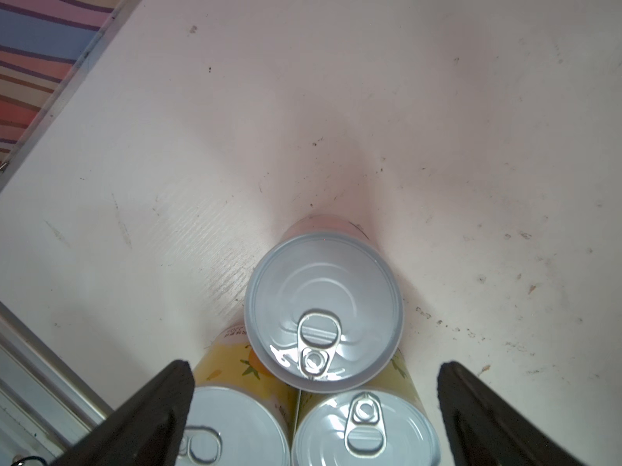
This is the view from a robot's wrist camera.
Compute the lateral displacement of the grey-lidded tin located at 324,306 from the center of the fingertips. To line the gripper up with the grey-lidded tin located at 324,306, it needs to move 0.5 cm to the right.
i need the depth for the pull-tab tin located at 316,355 Relative to the camera, the pull-tab tin located at 316,355 sits at a depth of 12.7 cm.
After a 4.8 cm push forward along its pointing axis, is the end effector still shy of the grey-lidded tin located at 324,306? No.
